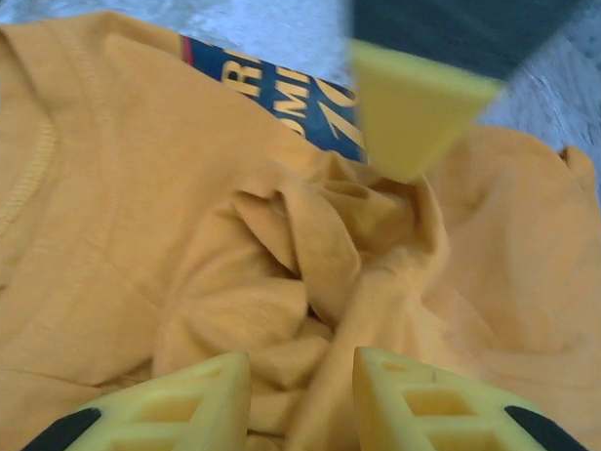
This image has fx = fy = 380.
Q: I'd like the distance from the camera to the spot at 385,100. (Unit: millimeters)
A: The camera is 87 mm from the spot at 385,100.
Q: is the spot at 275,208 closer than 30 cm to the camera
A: yes
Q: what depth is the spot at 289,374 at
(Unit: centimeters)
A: Looks like 12.7 cm.
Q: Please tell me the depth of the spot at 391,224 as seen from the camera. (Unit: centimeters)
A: It's roughly 20.2 cm from the lens.
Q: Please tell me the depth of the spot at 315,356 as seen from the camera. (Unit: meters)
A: The camera is 0.132 m from the spot at 315,356.
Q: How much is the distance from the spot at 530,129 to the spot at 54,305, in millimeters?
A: I'd say 470 mm.
